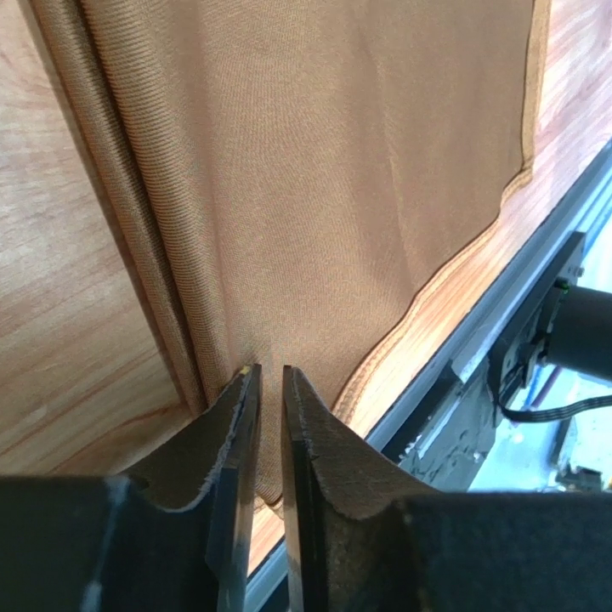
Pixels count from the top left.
the cloth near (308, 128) from gripper fingertips (cm) ... 7
